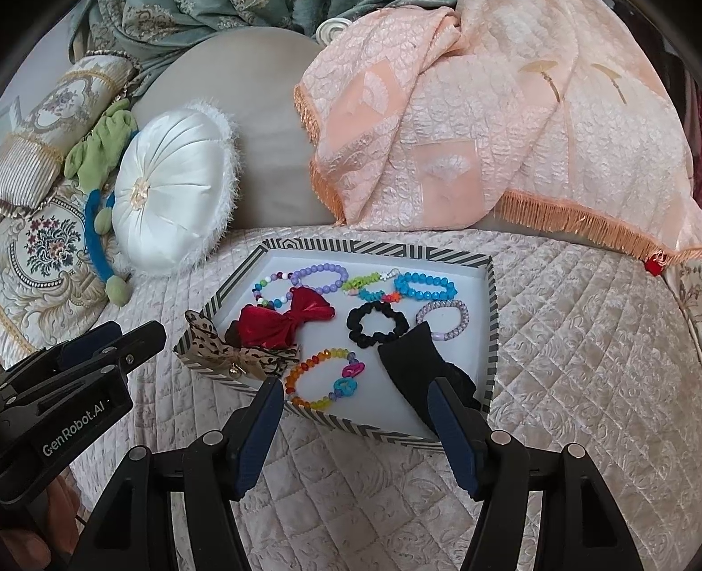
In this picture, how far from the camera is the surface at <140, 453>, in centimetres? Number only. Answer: 5.5
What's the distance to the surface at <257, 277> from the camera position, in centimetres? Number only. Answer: 40.5
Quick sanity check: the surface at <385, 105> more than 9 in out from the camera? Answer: Yes
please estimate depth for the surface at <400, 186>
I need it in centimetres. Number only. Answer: 42.5
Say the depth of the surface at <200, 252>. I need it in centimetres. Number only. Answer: 45.6
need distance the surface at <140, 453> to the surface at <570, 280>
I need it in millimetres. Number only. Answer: 449
